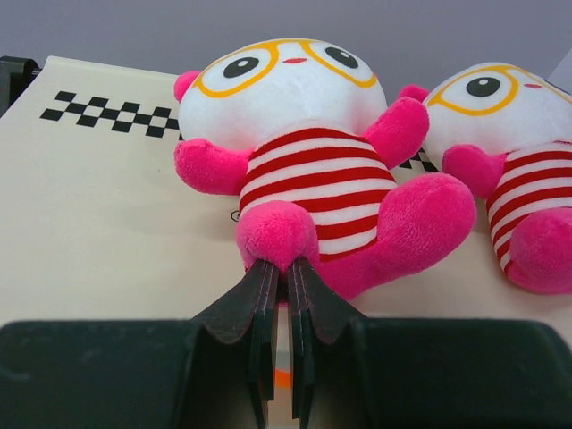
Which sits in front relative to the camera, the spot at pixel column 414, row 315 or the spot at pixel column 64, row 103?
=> The spot at pixel column 414, row 315
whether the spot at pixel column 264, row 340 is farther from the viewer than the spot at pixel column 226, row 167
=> Nope
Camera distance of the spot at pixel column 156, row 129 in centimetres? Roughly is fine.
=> 27 cm
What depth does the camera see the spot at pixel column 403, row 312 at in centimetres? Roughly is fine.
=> 20 cm
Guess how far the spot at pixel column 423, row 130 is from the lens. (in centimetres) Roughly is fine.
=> 19 cm
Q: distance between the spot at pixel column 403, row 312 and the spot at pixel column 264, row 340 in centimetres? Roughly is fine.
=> 15 cm
